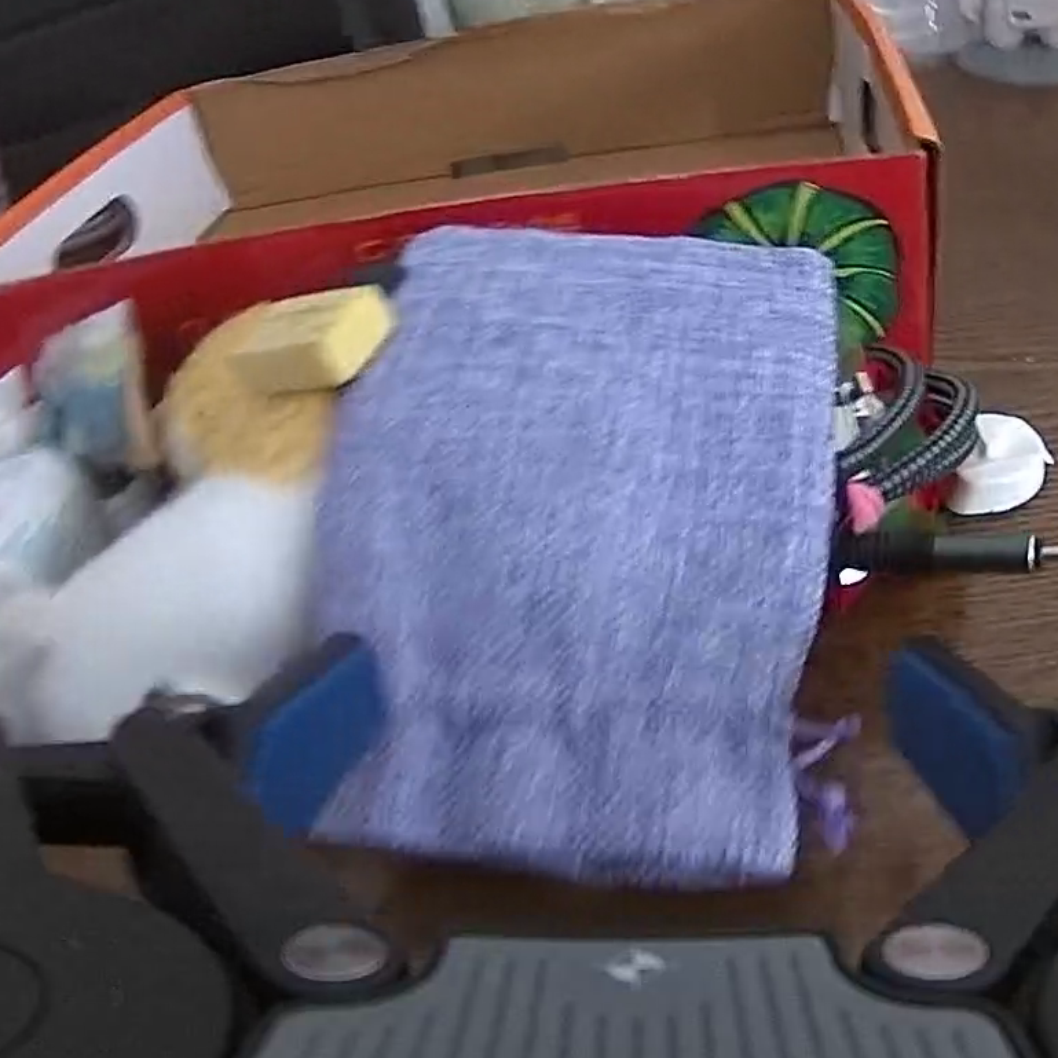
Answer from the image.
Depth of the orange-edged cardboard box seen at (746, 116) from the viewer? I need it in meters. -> Looks like 0.448 meters.
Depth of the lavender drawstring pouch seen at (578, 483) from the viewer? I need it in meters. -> Looks like 0.179 meters.
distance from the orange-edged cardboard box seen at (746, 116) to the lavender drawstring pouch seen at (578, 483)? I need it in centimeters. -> Roughly 31.1 centimeters.
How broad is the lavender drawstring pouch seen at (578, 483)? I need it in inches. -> About 3.6 inches across.
